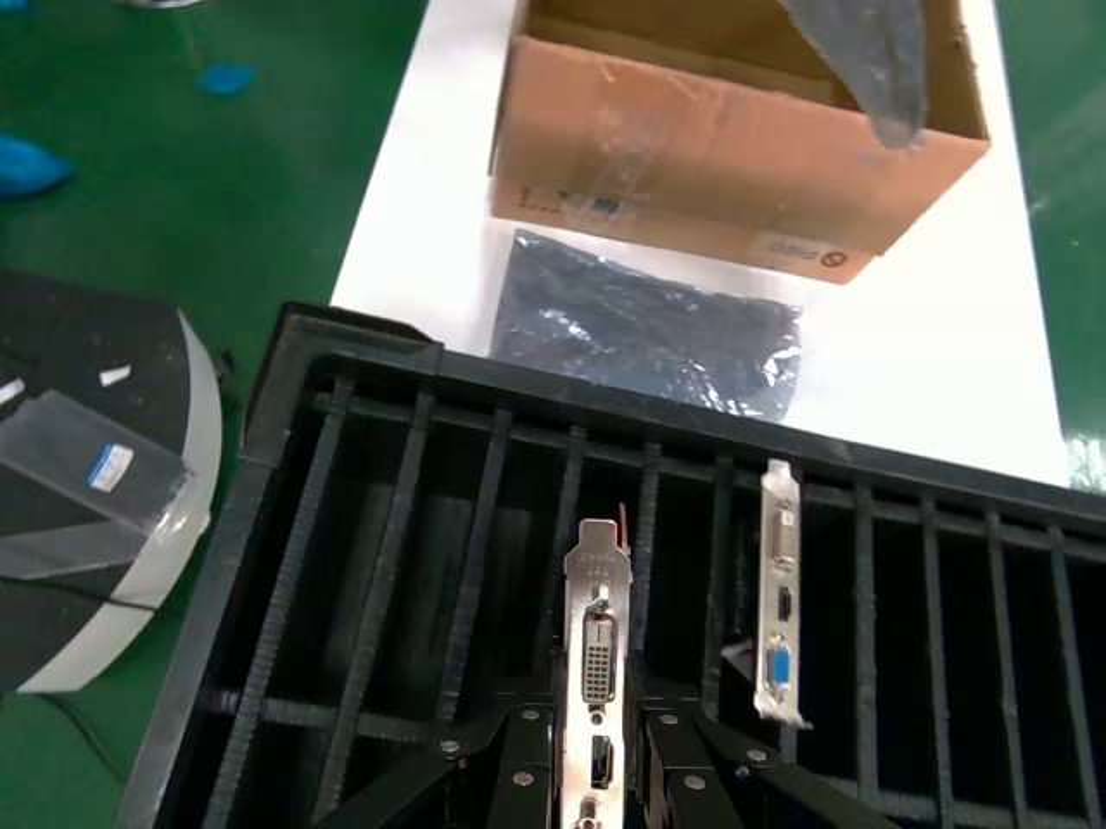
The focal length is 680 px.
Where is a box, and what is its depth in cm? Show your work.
Position in the image: (681, 125)
Opposite edges: (496, 141), (987, 141)
Apparent size = 987 − 496 = 491 px
Actual size ≈ 31.3 cm
Distance = focal length × actual size / apparent size = 680 × 31.3 / 491 = 43.3 cm
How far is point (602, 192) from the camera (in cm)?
49.4
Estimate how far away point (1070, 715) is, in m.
0.34
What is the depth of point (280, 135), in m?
1.32
